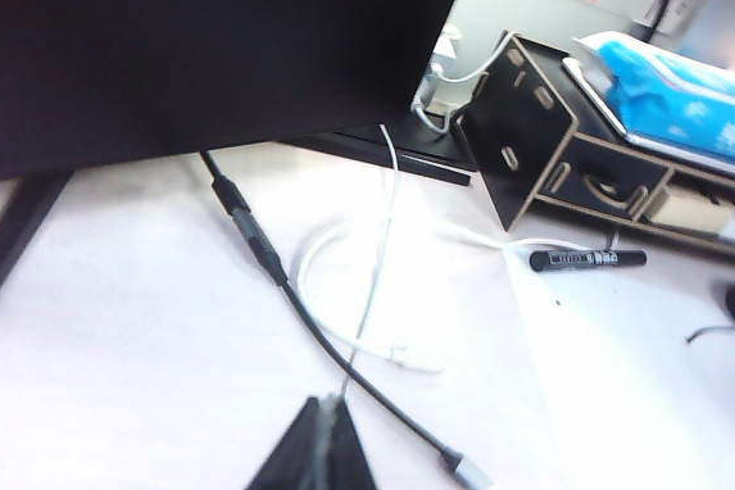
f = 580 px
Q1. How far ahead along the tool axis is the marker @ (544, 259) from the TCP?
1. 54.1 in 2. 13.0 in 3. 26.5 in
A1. 2. 13.0 in

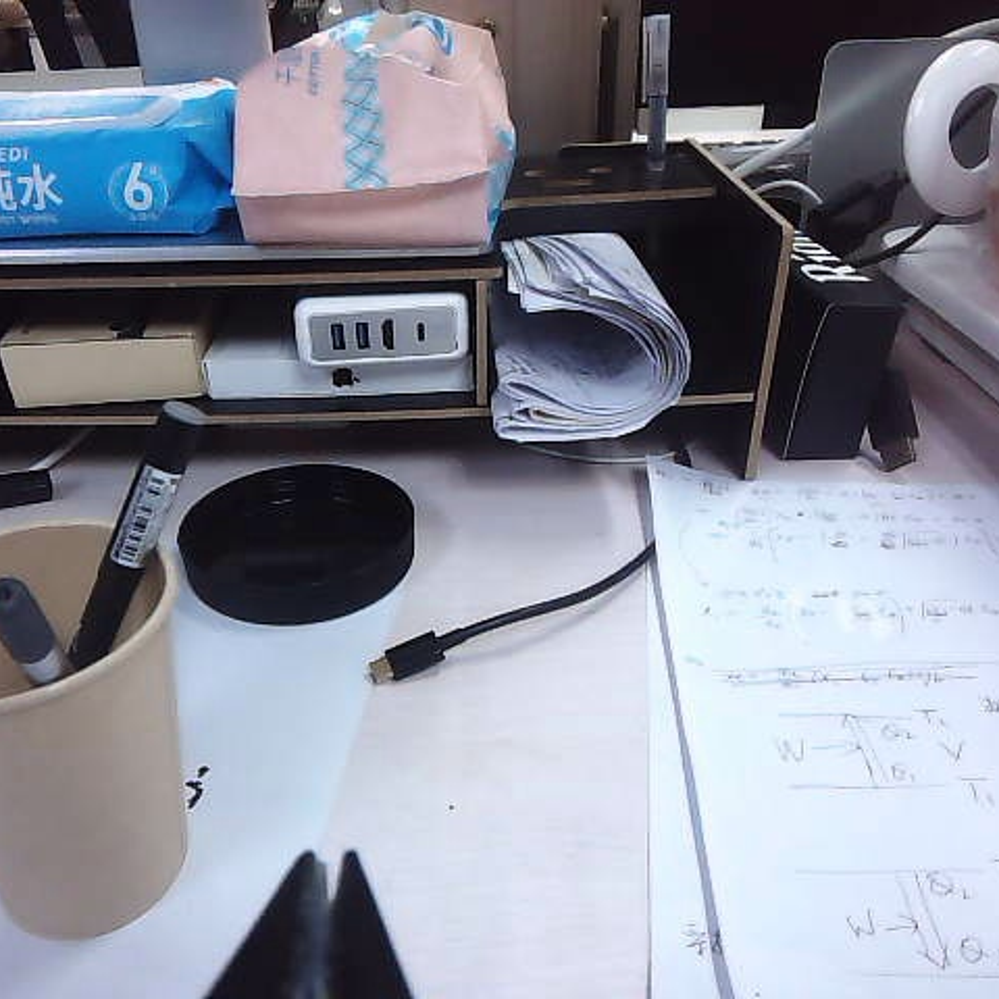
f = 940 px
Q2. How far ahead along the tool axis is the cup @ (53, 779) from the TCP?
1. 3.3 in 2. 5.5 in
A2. 1. 3.3 in

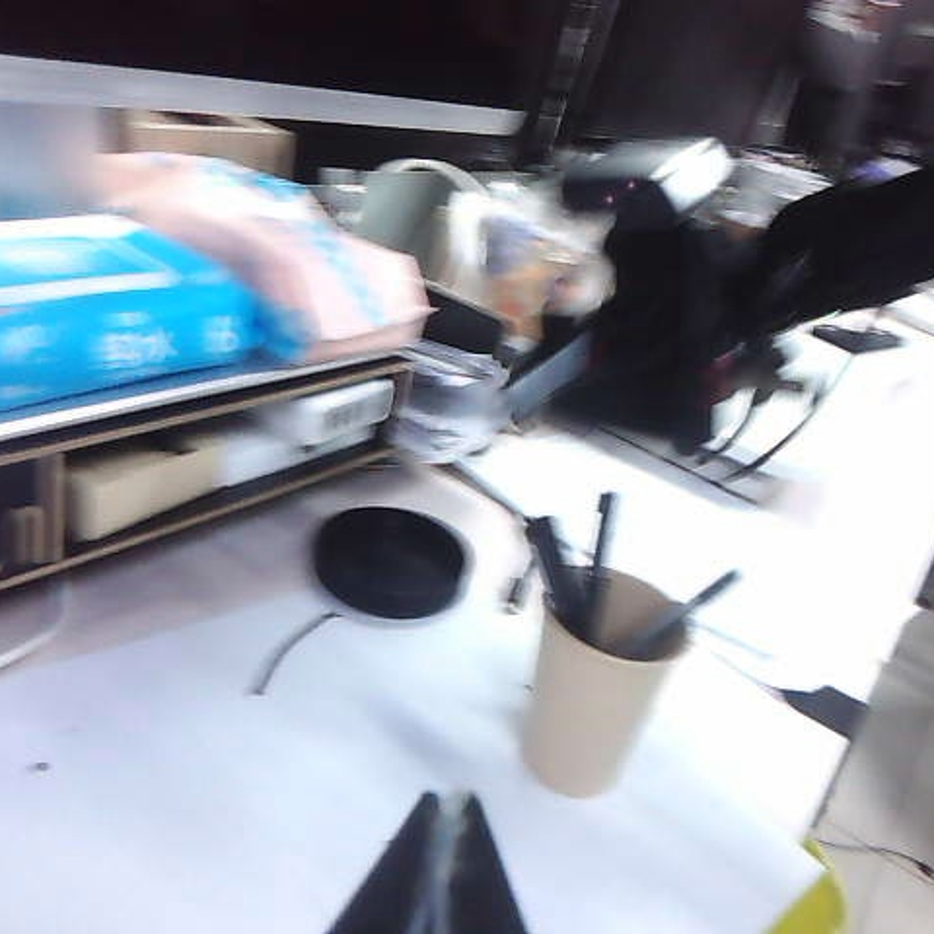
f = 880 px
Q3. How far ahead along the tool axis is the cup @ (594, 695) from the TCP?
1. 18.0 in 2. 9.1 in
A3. 2. 9.1 in

